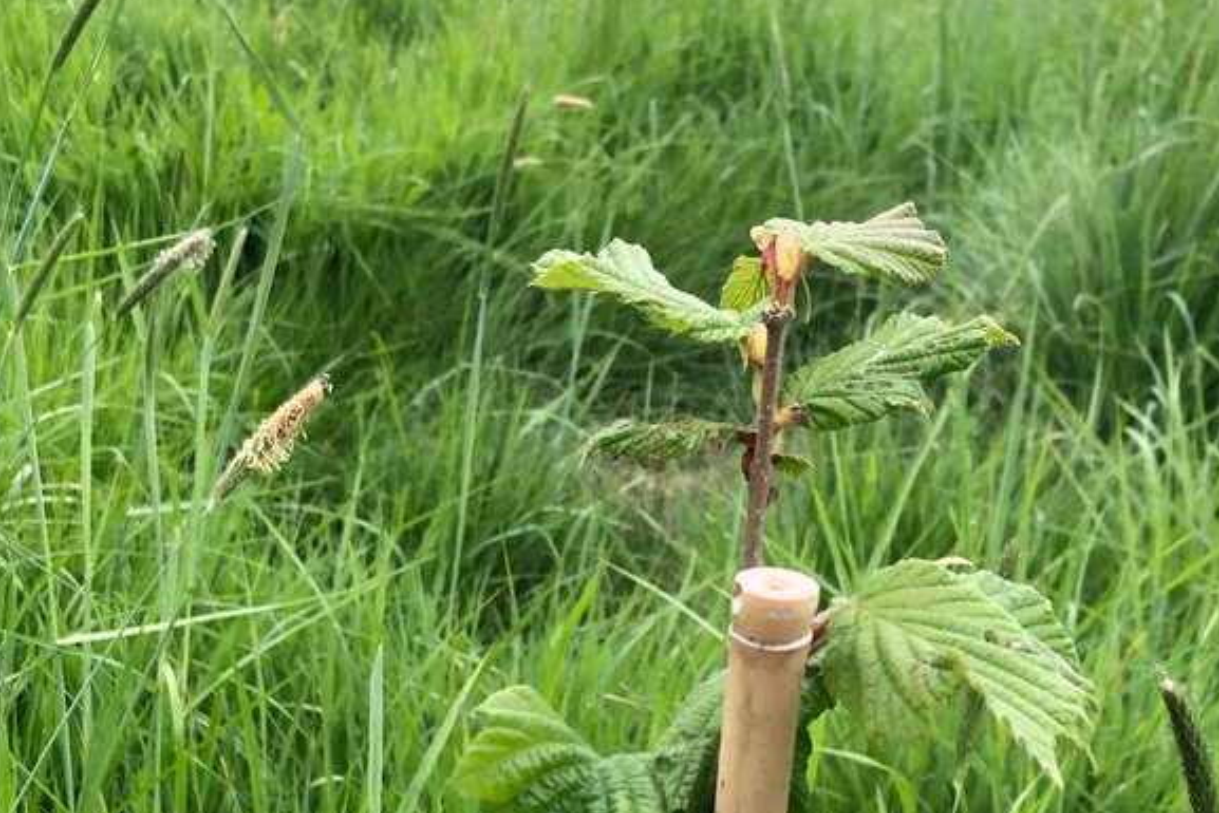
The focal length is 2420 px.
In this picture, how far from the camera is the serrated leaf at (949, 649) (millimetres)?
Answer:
523 millimetres.
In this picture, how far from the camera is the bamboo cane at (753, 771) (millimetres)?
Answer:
504 millimetres.
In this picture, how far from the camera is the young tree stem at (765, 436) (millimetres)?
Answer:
551 millimetres.
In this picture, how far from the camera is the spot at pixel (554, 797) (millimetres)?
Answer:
539 millimetres.
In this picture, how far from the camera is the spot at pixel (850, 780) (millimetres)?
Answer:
1218 millimetres.
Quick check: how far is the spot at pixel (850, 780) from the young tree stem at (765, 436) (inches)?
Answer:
27.2 inches.
